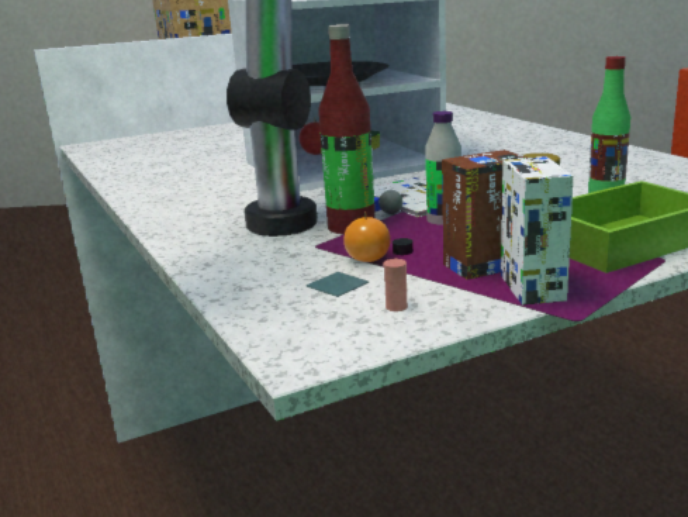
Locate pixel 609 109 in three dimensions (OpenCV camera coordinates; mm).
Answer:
(420, -236, 1214)

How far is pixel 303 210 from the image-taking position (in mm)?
1213

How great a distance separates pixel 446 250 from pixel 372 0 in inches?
22.74

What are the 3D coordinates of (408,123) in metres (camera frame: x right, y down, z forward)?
(0.137, -0.285, 1.645)

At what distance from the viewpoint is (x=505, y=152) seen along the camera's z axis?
3.316 ft

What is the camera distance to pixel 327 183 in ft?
3.890

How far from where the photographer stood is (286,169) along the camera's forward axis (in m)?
1.200

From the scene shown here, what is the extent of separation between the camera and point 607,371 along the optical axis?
7.998ft

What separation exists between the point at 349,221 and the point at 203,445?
1247mm

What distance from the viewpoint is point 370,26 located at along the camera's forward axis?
1.703 meters

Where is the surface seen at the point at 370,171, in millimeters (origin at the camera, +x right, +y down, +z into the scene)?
(41, -132, 1182)

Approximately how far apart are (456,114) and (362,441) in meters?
0.938

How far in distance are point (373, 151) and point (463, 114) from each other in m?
0.500

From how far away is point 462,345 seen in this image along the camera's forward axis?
2.770 ft

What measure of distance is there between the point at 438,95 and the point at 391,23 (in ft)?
0.738

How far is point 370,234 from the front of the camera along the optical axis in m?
1.045

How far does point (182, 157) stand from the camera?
1771 mm
